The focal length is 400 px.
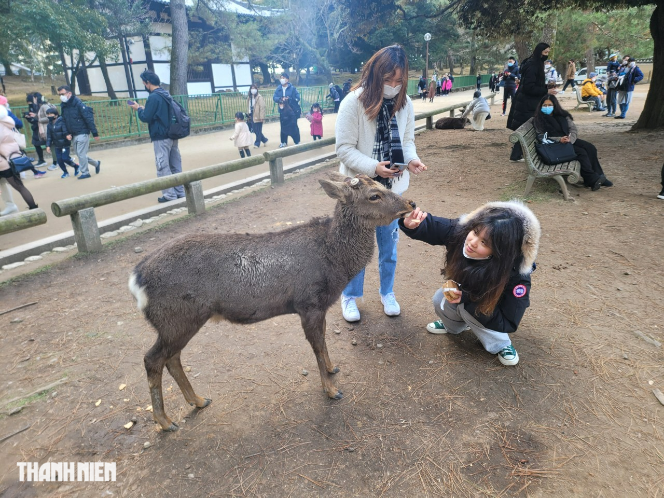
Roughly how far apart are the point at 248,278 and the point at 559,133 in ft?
22.4

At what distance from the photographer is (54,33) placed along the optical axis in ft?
50.0

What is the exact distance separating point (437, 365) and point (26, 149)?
14.5 m

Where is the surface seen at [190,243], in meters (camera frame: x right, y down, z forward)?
(-0.99, -0.04, 2.81)

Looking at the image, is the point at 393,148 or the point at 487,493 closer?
the point at 487,493

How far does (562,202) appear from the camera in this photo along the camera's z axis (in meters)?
6.70

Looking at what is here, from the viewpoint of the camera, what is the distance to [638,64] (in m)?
40.0

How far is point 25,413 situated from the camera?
9.75 feet

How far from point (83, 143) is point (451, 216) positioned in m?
8.92

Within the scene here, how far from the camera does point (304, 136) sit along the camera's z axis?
51.7 ft

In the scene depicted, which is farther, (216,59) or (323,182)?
(216,59)

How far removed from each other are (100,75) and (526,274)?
28.9m

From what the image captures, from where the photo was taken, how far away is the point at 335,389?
305cm

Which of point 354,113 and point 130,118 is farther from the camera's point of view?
point 130,118

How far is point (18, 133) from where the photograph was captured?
7984 mm

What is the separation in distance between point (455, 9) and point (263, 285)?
13.1 m

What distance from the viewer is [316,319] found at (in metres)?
2.92

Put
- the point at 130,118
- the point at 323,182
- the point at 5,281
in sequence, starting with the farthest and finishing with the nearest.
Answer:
the point at 130,118
the point at 5,281
the point at 323,182

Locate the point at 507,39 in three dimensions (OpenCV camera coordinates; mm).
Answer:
(6551, -7829, 14945)

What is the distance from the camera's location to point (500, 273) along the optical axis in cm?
289

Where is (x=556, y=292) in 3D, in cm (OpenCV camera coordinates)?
(240, 46, 427)

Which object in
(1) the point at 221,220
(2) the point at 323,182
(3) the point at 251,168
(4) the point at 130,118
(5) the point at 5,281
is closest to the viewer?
(2) the point at 323,182

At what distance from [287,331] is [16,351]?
246cm
